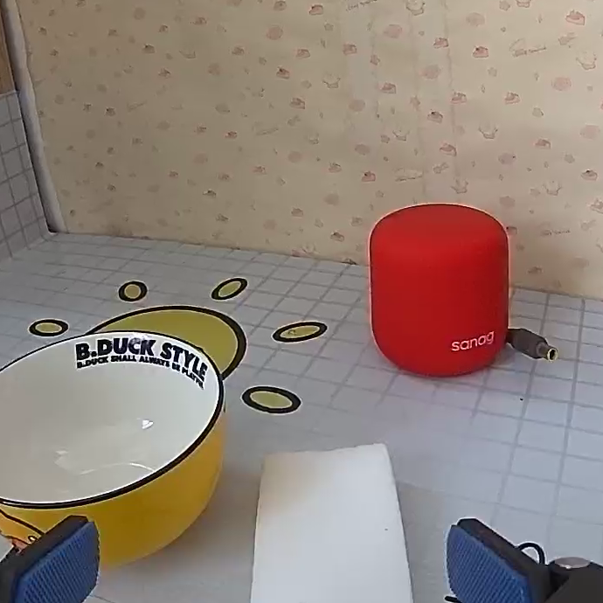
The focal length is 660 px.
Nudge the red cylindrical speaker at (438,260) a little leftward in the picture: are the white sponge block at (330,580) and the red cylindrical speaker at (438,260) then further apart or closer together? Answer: closer together
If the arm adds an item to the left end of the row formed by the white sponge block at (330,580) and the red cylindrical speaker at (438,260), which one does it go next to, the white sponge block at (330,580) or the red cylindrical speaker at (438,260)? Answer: the white sponge block
